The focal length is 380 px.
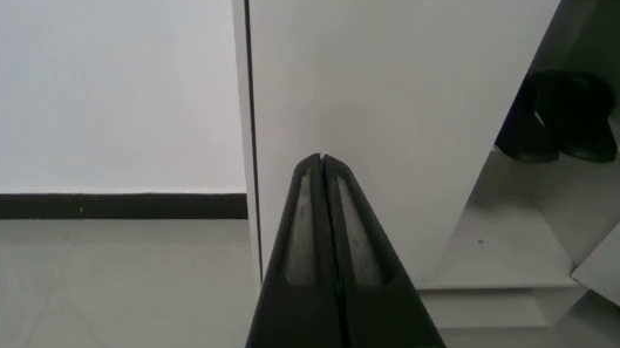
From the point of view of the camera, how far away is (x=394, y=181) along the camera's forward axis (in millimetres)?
416

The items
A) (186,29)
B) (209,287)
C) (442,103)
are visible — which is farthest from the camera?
(209,287)

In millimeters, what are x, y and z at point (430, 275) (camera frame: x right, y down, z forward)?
(171, 145, 553)

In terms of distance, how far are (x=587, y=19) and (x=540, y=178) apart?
262 mm

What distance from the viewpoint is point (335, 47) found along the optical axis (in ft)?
1.01

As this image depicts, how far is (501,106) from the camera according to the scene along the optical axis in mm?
367

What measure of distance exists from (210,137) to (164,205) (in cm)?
20.3

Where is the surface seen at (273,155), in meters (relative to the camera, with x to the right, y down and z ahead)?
(-0.035, -0.018, 0.371)

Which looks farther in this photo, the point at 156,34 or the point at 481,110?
the point at 156,34

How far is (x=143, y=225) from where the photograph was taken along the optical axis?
80.1cm

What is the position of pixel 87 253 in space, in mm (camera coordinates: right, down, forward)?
(-445, 159, 742)

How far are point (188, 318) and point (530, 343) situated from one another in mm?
595

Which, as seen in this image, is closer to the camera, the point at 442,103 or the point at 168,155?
the point at 442,103

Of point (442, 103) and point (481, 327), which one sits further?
point (481, 327)

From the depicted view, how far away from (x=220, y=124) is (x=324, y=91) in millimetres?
392

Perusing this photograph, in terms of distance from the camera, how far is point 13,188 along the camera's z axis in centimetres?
74.7

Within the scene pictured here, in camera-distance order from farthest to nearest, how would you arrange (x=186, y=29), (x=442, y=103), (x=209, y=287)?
(x=209, y=287) → (x=186, y=29) → (x=442, y=103)

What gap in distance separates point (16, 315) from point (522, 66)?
82.7 cm

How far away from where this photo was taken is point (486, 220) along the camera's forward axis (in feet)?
2.24

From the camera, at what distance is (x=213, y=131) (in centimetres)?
69.4

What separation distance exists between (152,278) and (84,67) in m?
0.39

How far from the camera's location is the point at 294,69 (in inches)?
12.45

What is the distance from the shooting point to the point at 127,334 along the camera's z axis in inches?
24.70
